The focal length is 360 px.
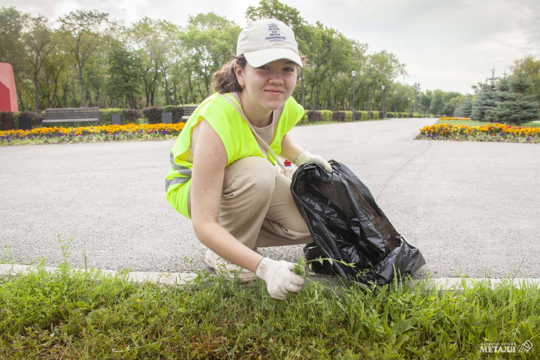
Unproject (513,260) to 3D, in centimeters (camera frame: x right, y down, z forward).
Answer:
(161, 53, 237)

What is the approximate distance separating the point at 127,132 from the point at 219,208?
1012cm

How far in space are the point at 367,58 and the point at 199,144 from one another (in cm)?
5329

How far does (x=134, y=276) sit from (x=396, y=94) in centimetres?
8032

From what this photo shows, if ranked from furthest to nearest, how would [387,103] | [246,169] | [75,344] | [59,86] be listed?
1. [387,103]
2. [59,86]
3. [246,169]
4. [75,344]

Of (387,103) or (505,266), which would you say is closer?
(505,266)

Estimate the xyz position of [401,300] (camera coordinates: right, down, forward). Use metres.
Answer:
(0.62, 0.57, 1.68)

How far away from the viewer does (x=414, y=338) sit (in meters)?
1.50

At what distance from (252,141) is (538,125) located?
74.8 ft

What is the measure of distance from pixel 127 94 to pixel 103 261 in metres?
37.5

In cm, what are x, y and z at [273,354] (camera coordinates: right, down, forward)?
(1, 71, 147)

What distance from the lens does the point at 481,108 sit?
77.2 feet

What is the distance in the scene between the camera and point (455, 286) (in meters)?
1.87

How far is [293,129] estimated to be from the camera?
15.5 m

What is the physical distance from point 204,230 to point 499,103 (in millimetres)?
19322

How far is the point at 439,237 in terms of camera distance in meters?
2.83

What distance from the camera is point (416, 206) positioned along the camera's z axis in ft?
12.1

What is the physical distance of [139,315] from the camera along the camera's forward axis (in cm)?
165

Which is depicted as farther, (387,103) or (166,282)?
(387,103)

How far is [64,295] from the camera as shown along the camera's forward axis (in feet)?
5.80

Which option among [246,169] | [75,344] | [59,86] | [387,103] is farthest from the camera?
[387,103]

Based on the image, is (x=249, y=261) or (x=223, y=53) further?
(x=223, y=53)

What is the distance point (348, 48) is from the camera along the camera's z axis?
117 feet
